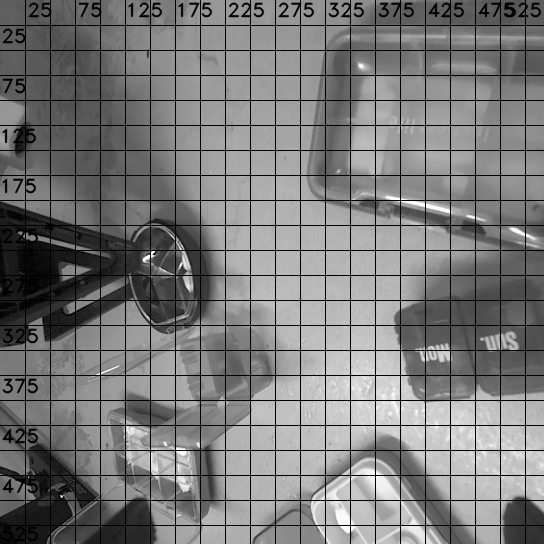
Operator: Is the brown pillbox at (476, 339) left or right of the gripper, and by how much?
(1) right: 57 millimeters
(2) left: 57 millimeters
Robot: (1) right: 57 millimeters
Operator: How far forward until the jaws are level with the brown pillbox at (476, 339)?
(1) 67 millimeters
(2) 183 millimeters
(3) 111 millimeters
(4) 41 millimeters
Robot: (1) 67 millimeters
